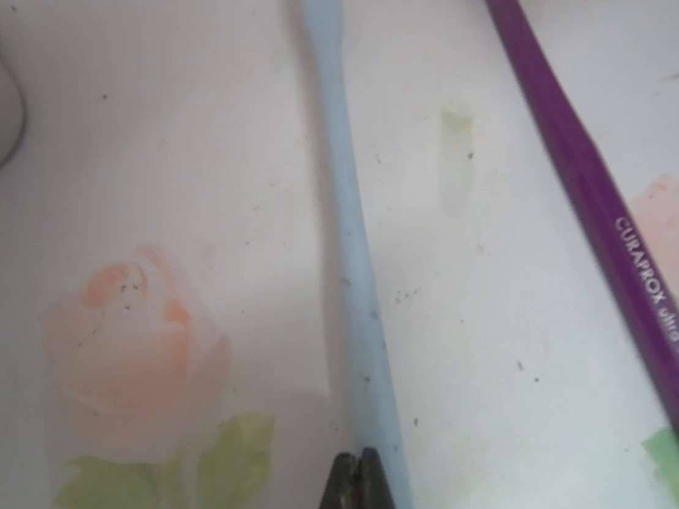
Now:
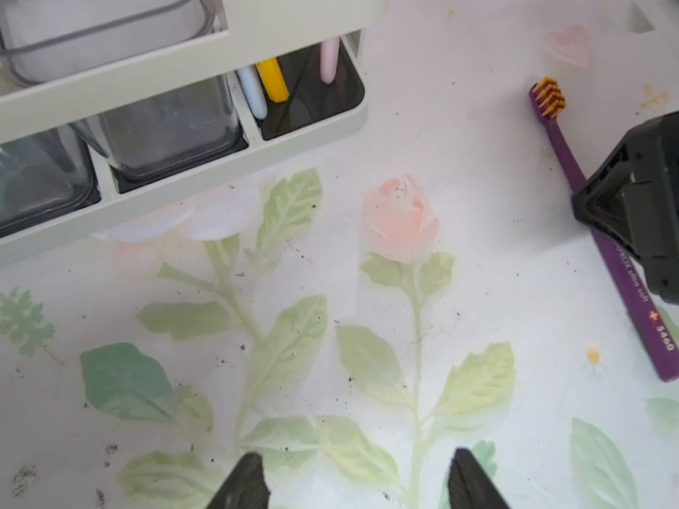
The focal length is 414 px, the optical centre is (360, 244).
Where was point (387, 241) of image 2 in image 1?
[113, 422]
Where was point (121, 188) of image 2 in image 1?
out of view
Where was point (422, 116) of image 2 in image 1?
[164, 89]
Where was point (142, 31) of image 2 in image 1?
out of view
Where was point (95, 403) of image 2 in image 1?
out of view
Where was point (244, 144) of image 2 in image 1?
out of view
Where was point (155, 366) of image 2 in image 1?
out of view
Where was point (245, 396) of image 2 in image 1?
out of view
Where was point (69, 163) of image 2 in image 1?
out of view
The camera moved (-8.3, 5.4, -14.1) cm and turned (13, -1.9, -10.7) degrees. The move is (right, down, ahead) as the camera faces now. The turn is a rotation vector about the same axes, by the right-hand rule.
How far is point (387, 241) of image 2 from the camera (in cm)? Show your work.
Same point in image 1: (113, 422)
Lens distortion: small, but non-square pixels can throw off triangulation
Depth ≈ 23.7 cm
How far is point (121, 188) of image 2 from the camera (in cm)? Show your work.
Same point in image 1: out of view, so can't triangulate
Depth ≈ 21.5 cm
